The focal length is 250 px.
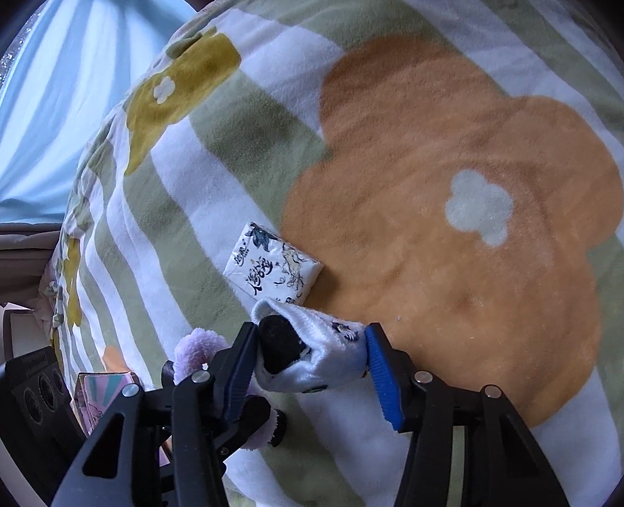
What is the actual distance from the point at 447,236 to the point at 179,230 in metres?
0.22

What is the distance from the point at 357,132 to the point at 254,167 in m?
0.08

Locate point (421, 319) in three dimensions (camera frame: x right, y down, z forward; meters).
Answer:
(0.062, 0.036, 0.128)

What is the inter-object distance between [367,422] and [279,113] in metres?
0.23

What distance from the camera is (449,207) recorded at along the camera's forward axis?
0.12 meters

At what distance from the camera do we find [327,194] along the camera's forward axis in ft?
0.53

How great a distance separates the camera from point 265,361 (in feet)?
0.34

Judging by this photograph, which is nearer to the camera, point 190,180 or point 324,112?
point 324,112

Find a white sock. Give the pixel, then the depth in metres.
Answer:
[321,354], 0.092 metres

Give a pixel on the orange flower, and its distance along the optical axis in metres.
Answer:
[471,216], 0.117 metres

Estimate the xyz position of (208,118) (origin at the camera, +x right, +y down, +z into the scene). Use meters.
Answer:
(-0.091, -0.121, 0.183)

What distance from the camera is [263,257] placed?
0.16 metres

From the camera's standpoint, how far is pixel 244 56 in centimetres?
18.4

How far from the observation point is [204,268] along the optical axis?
0.20 metres

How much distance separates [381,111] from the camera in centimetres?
14.1

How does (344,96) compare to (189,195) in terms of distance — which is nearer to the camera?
(344,96)

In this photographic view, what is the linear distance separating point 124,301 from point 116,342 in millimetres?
92

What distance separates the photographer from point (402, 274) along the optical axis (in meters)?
0.14

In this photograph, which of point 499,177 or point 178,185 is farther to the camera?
point 178,185
